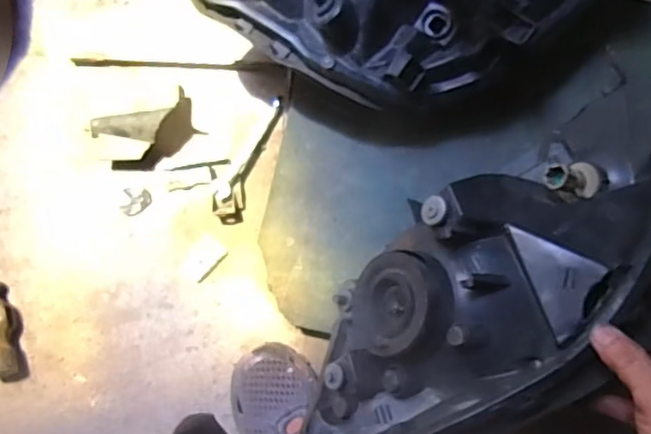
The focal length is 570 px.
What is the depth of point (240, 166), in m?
0.700
